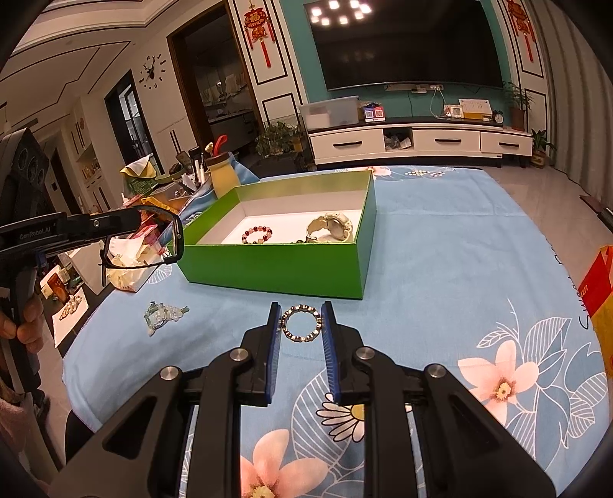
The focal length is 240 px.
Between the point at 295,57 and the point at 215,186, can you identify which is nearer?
the point at 215,186

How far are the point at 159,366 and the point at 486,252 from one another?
43.9cm

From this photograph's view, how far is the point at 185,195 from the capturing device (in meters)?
0.58

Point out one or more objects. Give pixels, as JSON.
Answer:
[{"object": "pale bead strand", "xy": [165, 312]}]

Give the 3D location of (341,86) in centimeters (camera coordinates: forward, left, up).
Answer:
(167.8, -33.7, 142.0)

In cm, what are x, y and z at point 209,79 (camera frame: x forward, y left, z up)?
(324.1, 172.1, 311.9)

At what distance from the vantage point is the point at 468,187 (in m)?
0.39

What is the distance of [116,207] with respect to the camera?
2836 mm

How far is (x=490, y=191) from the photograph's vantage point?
0.36 m

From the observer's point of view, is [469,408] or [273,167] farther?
[273,167]

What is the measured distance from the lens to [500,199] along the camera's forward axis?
12.89 inches

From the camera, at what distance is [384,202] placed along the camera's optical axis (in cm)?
41.2

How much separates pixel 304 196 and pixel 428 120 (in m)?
1.70

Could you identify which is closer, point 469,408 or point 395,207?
point 469,408

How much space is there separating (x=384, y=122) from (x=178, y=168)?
156.5 centimetres

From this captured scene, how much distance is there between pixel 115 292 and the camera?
0.39 m

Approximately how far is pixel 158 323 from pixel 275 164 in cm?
176.5

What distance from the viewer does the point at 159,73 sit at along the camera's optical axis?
188.1 cm
